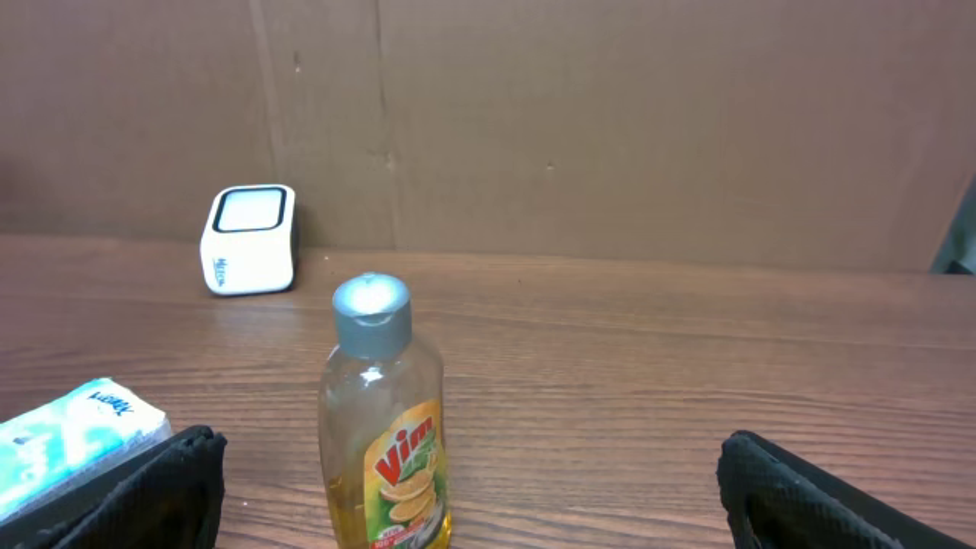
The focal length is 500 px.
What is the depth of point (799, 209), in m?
0.566
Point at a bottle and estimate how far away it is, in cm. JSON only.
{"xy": [382, 420], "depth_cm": 20.6}
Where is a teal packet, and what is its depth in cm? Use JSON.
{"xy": [89, 429], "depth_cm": 19.9}
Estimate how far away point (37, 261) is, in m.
0.606
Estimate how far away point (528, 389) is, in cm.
39.3
